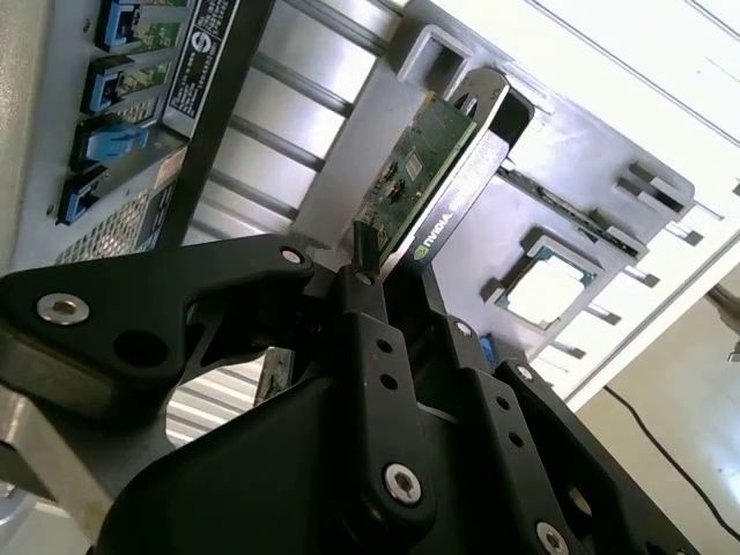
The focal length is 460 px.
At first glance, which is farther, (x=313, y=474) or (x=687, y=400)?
(x=687, y=400)

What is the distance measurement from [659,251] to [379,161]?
0.684 ft

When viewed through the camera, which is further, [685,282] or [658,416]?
[658,416]

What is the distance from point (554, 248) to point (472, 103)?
0.19 metres

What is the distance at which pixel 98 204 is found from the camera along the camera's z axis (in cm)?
18.0

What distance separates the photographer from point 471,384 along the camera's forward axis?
0.10m

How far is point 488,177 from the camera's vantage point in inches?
5.12

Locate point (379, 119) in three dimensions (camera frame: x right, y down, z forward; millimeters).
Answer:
(7, -95, 276)

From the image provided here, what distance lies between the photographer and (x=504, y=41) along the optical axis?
25.5 cm

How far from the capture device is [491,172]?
0.425ft

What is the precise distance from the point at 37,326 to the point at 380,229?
0.323 feet

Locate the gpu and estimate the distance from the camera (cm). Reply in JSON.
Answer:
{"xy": [422, 174], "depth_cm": 13.5}

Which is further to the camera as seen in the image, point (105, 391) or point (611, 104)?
point (611, 104)

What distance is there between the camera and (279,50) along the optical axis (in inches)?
10.25

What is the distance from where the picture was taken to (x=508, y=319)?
1.125ft

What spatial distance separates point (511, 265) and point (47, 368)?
0.973 ft

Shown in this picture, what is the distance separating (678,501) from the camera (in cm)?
178.8

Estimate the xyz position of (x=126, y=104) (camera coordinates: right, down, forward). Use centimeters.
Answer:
(-11.4, -8.1, 21.3)
